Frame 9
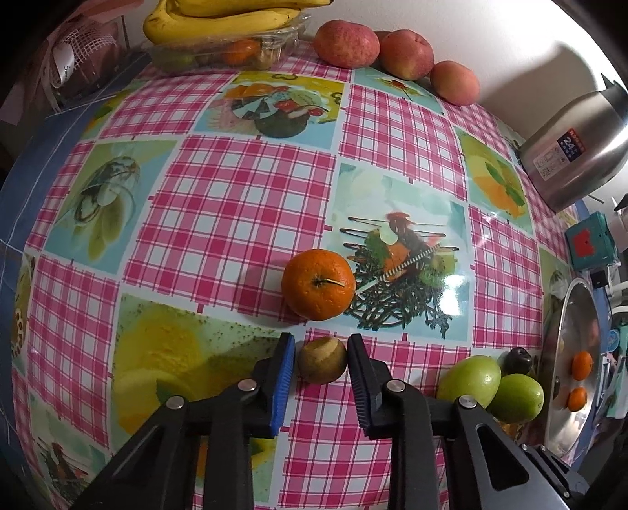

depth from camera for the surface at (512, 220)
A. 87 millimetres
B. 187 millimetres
B
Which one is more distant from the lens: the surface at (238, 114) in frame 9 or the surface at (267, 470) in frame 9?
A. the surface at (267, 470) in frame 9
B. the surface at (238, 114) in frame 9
B
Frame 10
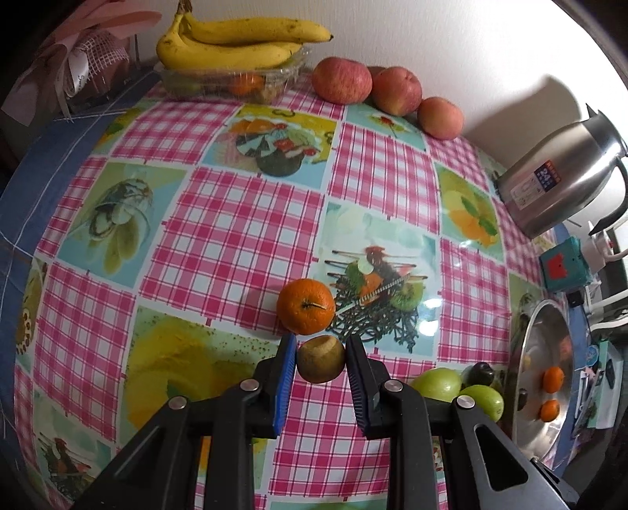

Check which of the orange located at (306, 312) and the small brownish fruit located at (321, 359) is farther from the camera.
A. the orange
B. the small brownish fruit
A
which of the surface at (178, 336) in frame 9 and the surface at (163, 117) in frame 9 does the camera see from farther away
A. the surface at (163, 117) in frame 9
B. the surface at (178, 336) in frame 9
A
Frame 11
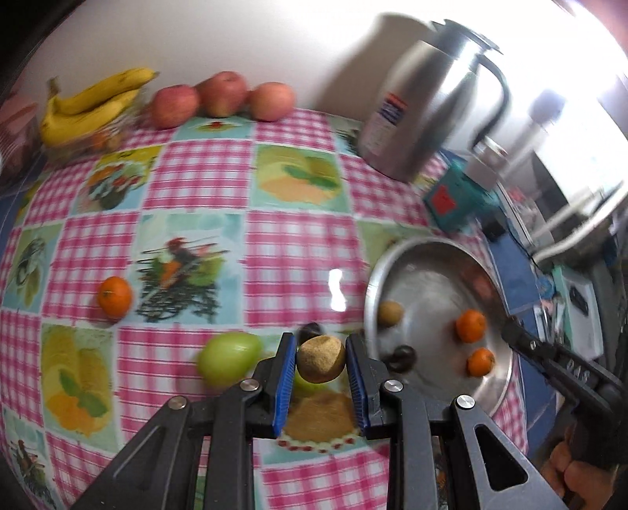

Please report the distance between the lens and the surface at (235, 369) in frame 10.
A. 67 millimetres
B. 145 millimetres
B
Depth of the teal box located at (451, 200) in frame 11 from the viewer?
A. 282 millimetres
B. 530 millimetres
A
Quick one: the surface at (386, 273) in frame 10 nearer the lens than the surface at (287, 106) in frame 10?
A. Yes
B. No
A
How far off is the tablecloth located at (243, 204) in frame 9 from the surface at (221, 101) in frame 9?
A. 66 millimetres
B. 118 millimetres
B
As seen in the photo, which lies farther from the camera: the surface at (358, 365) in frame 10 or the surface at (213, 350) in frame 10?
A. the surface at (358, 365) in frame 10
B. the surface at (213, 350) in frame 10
B
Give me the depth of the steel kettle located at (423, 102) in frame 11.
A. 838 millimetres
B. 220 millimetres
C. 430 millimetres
B
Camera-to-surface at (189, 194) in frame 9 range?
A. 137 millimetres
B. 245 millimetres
A
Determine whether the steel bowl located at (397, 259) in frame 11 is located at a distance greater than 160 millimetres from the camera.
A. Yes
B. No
A
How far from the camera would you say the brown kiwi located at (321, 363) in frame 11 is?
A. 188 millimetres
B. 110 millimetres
B
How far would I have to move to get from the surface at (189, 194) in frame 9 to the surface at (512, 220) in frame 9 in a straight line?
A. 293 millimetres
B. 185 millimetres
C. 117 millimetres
A
